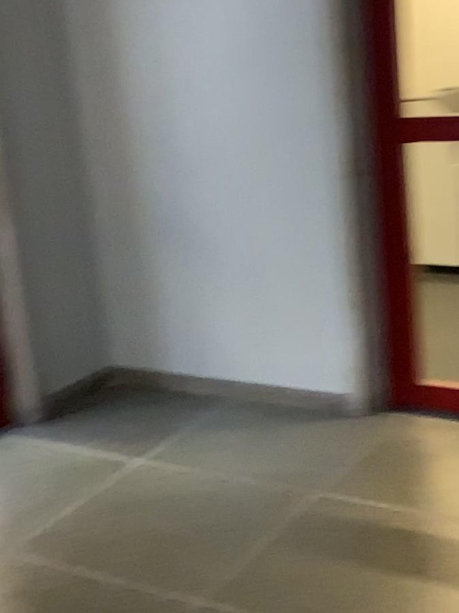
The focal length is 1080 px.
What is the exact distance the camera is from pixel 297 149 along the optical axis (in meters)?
3.95

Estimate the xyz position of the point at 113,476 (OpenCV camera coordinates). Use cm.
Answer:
(-40, 59, 380)

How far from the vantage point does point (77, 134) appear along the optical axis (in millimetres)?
4429

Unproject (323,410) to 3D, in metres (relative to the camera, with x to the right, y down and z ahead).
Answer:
(0.36, 0.40, 4.16)

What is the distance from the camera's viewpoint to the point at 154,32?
13.6ft

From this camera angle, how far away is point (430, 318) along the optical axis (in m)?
3.96

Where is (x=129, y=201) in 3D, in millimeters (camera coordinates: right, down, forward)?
(-406, -426, 4387)

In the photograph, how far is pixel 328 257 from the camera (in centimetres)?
402

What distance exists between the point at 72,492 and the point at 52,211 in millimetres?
1256

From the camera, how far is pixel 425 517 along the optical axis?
10.7 feet

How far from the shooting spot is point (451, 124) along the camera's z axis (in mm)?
3656

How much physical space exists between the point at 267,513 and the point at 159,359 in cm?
129

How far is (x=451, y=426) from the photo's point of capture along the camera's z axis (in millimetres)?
3889

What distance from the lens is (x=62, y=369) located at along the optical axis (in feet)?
14.9
